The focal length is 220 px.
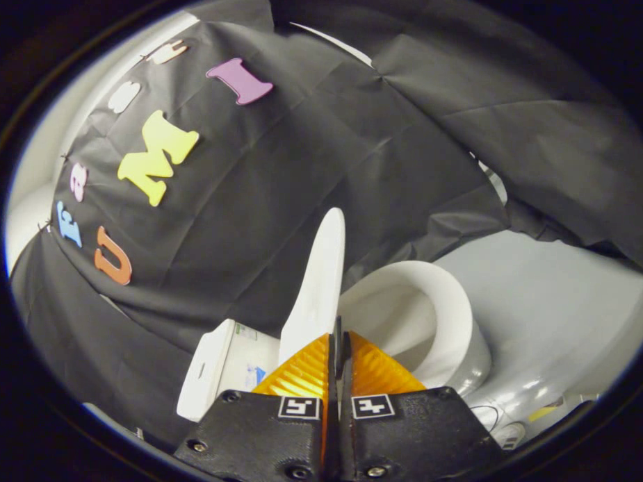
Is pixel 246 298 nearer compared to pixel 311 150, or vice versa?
pixel 311 150

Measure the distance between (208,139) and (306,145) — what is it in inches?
16.16

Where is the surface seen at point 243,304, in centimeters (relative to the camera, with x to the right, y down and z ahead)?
(-42.0, 38.2, 109.9)

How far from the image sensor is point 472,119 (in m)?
0.457

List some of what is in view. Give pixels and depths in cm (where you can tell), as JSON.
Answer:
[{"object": "toilet lid", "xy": [319, 284]}, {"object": "black cloth wall", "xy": [306, 167], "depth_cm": 86.8}, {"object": "white cistern", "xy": [216, 368], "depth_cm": 37.9}, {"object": "toilet bowl", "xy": [438, 319]}]

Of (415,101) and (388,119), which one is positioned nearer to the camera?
(415,101)

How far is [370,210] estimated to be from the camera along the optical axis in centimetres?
98.6

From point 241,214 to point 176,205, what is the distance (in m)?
0.317

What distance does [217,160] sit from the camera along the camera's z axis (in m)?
0.777

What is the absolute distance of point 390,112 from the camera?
2.293 feet

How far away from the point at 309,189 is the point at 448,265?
703 millimetres

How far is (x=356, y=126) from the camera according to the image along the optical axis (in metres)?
0.786

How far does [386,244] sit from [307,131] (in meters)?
0.703

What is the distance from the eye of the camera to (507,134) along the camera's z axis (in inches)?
14.86

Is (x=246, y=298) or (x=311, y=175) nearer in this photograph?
(x=311, y=175)

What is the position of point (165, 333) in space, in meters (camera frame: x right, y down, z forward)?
(-1.007, 0.645, 1.026)

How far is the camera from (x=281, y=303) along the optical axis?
3.694 feet

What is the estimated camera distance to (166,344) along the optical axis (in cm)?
98.2
